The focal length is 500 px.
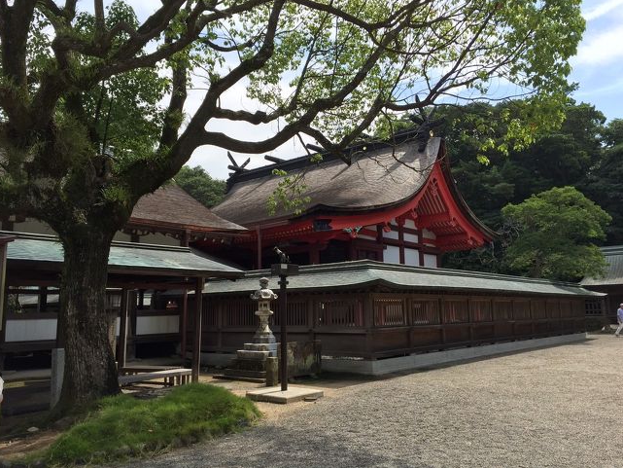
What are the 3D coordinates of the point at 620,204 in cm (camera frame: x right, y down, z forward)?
(2561, -241, 4111)

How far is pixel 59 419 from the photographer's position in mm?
7035

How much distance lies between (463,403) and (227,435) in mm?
4046

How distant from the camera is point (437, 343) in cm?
1467

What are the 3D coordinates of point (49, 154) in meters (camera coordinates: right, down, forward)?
(-3.91, -1.19, 7.36)

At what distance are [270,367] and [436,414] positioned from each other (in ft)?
12.7

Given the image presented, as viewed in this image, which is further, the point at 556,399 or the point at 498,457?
the point at 556,399

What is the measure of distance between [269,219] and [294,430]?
10974 millimetres

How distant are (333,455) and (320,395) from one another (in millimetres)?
3812

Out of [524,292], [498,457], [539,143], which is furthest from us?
[539,143]

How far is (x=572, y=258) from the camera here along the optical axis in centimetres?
2568

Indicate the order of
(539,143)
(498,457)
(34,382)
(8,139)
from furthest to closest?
(539,143) → (34,382) → (8,139) → (498,457)

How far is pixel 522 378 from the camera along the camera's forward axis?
1117 centimetres

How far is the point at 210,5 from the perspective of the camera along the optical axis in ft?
26.0

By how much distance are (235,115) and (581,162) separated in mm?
43787

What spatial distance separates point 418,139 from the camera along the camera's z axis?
2257 centimetres

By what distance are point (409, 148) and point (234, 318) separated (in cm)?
1237

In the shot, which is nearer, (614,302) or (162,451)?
(162,451)

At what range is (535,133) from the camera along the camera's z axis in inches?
352

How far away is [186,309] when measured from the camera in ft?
50.9

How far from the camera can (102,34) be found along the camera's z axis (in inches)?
286

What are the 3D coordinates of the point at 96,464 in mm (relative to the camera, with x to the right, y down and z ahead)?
(-2414, 2588, 5550)

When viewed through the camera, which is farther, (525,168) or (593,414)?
(525,168)
